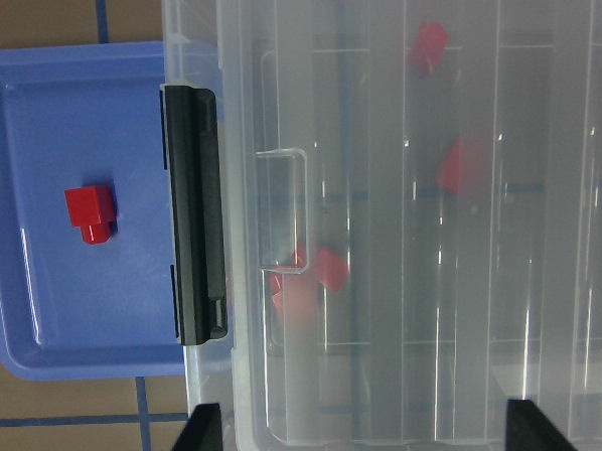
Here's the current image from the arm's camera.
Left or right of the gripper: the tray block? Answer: left
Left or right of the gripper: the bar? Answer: left
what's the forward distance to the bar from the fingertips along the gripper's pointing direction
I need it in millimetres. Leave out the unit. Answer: 158
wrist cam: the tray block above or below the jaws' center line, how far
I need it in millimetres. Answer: up: 56
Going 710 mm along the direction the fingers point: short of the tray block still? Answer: no
